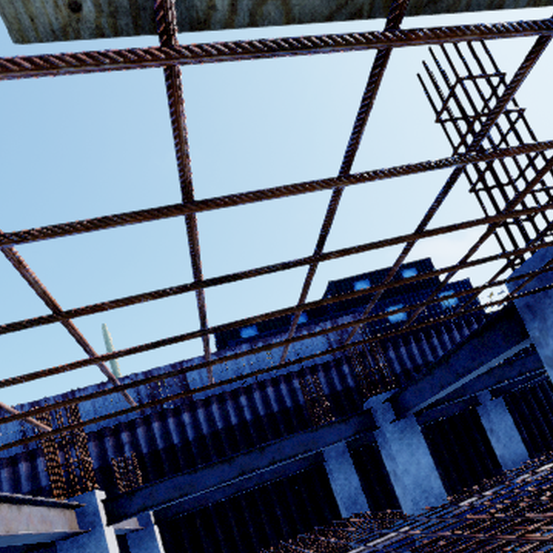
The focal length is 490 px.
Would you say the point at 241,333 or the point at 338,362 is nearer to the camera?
the point at 338,362

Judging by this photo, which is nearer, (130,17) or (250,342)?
(130,17)

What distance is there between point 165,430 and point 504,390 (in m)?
11.1

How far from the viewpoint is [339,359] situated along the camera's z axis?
60.6ft

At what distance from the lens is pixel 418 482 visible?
24.3 ft

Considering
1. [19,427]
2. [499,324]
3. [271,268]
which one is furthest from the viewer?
[19,427]

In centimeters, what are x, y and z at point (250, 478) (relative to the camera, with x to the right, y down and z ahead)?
(-64, 520, 1216)

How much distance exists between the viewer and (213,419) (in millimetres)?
17120

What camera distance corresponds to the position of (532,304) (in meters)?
3.85

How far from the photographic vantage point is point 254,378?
20364mm

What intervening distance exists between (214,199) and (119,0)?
1.52 ft

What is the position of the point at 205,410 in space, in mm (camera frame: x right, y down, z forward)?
(-2402, 4813, 17306)

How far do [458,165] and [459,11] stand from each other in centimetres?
42

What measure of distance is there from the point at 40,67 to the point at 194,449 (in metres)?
17.0

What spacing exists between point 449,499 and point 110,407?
1531cm

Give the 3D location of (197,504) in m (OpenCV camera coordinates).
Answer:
(-1.90, 5.65, 11.80)

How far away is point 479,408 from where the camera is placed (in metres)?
13.6

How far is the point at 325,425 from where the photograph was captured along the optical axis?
26.3ft

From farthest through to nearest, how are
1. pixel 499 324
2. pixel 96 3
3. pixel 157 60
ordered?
pixel 499 324, pixel 96 3, pixel 157 60

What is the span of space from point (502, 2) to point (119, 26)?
36.8 inches

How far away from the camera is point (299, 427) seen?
1719cm

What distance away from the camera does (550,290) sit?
11.9ft

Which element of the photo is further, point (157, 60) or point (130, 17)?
point (130, 17)
